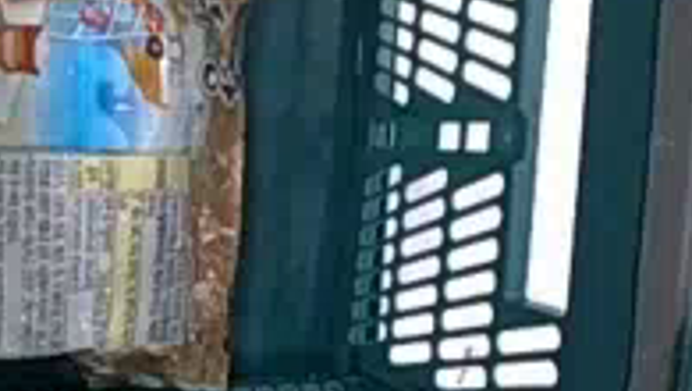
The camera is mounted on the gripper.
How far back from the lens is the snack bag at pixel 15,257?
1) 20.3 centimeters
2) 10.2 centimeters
1) 20.3 centimeters
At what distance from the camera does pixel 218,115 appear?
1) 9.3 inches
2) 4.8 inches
1) 9.3 inches
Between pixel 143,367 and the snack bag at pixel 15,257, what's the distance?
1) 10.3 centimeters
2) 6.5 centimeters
2) 6.5 centimeters
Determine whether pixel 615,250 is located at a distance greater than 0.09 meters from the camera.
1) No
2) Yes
2) Yes
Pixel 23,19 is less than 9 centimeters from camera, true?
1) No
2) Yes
1) No
